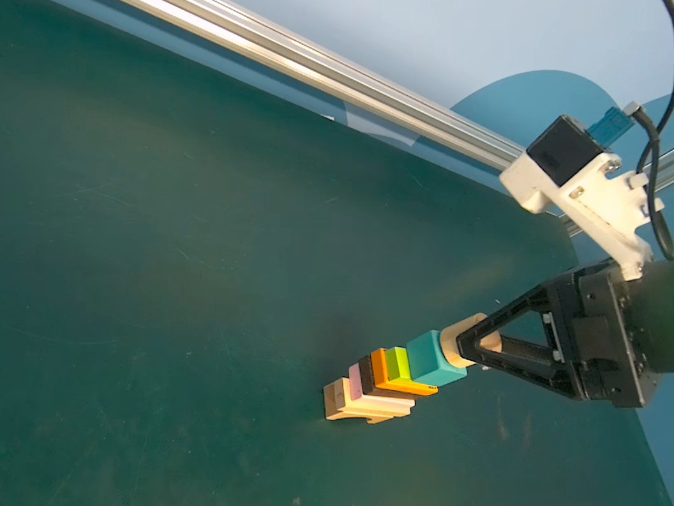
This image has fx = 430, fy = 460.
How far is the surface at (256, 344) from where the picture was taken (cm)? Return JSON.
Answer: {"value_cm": 39.0}
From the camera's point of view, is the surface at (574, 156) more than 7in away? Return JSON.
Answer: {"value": true}
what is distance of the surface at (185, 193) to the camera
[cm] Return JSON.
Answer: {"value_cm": 41.6}
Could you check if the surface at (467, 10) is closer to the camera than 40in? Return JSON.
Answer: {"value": true}
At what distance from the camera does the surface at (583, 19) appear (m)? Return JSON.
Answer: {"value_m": 0.588}
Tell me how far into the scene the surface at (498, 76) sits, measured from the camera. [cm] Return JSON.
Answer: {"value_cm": 63.3}
